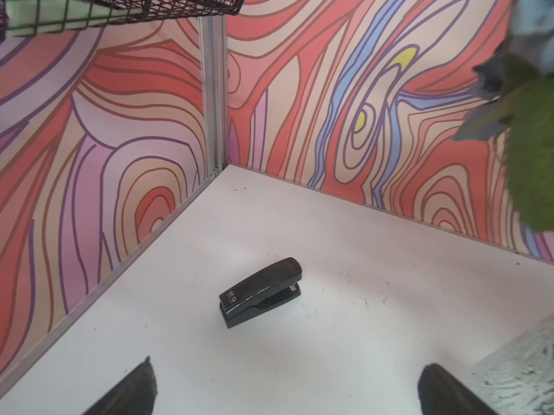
length the black plastic stapler please
Measure in inches. Leave out the unit. 4.0
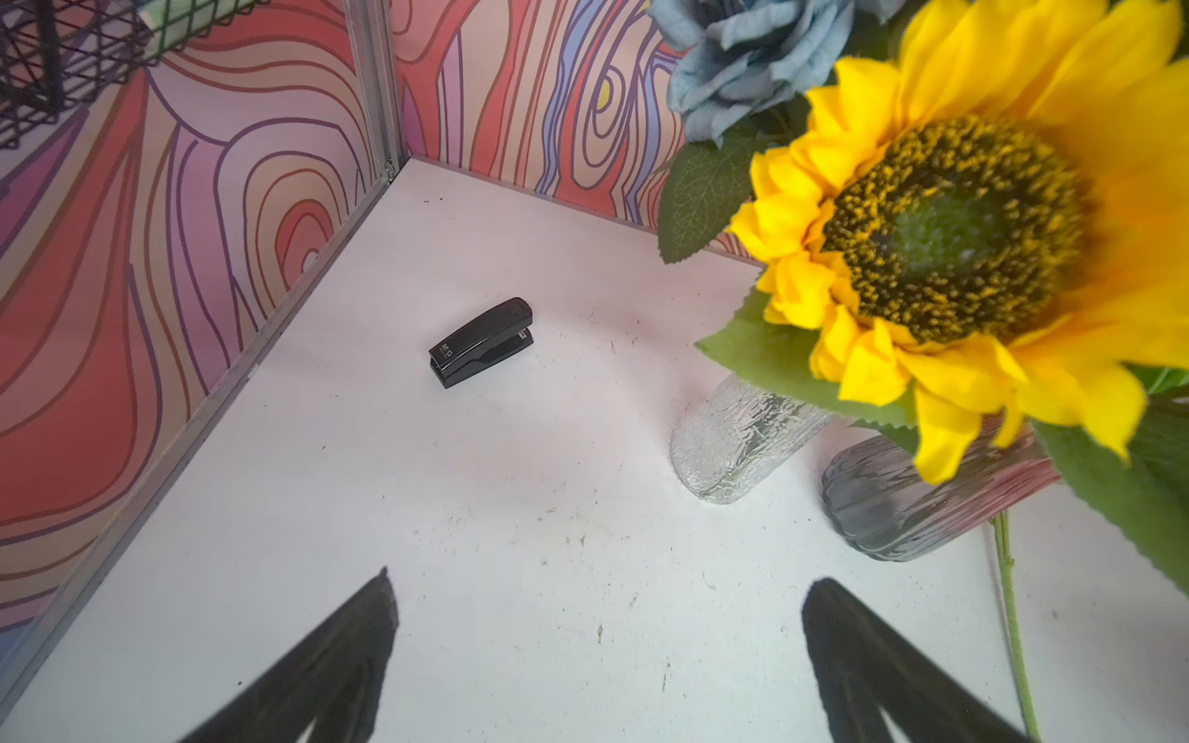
length the black stapler please
Measure in inches. Leave out the unit. 4.0
